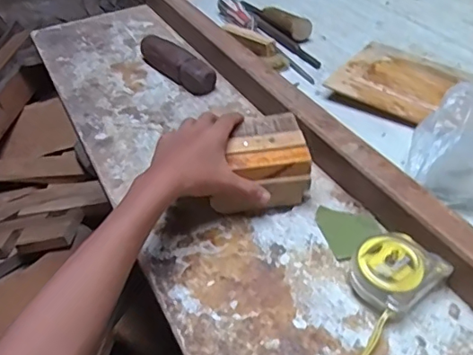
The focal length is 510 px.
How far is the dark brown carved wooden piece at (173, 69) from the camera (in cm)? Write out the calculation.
Endpoints: (141, 40), (214, 89)
Physical size ≈ 13.2 cm
Size in pixels = √((214 - 141)² + (89 - 40)²) = 88 px
Depth = focal length × physical size / size in pixels = 510 × 13.2 / 88 = 76.5 cm
